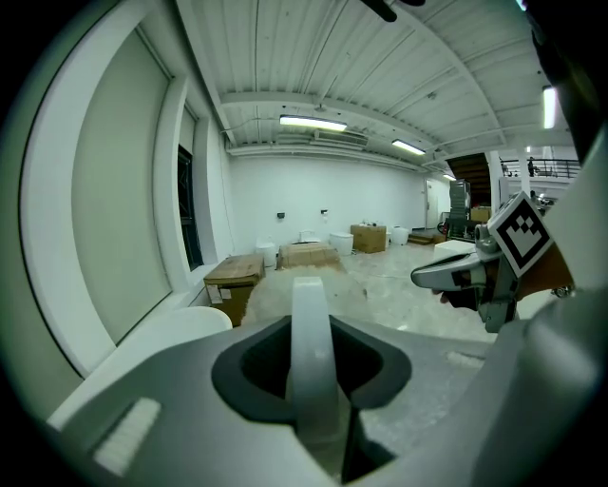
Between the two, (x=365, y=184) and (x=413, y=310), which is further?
(x=365, y=184)

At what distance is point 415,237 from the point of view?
395.8cm

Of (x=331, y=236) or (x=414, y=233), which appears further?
(x=414, y=233)

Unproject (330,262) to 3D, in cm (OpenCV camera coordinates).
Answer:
(22.1, 14.5, 124.1)

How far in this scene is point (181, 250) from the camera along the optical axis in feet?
3.222

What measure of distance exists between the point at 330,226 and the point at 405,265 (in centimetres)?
191.9

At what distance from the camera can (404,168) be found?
3.783 m

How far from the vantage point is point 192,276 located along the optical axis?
1327mm

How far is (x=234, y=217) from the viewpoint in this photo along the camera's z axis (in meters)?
2.800

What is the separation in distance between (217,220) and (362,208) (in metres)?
3.412

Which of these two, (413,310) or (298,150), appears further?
(298,150)

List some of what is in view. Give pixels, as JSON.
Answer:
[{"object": "pale handle", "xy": [311, 327]}]

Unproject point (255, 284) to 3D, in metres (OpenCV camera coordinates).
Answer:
(-0.384, 0.297, 1.063)

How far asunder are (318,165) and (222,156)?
2.112 metres

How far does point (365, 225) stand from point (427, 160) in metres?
3.159

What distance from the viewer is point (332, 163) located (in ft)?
10.678

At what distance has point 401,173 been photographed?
12.513 ft

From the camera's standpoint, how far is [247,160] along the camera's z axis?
9.064 feet
